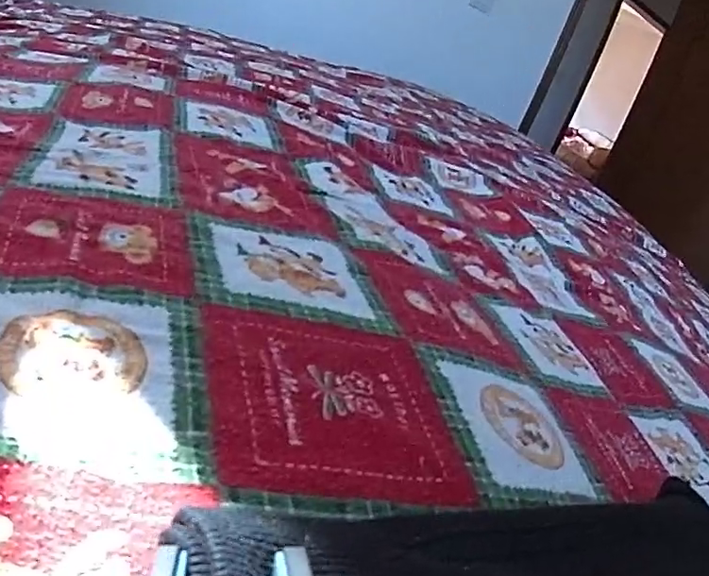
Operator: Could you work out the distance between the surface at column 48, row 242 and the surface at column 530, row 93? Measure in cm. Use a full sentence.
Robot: The estimated distance from the surface at column 530, row 93 to the surface at column 48, row 242 is 273.9 cm.
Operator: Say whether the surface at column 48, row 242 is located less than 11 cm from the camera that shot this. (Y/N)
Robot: N
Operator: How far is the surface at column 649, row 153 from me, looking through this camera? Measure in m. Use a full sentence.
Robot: From the viewpoint of this photo, the surface at column 649, row 153 is 2.862 m away.
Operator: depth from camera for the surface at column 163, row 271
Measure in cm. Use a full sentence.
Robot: The camera is separated from the surface at column 163, row 271 by 23.9 cm.
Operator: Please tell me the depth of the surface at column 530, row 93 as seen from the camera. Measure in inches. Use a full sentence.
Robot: The distance from the camera to the surface at column 530, row 93 is 102.3 in.
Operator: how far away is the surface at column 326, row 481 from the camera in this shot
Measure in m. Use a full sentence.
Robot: From the viewpoint of this photo, the surface at column 326, row 481 is 0.173 m away.
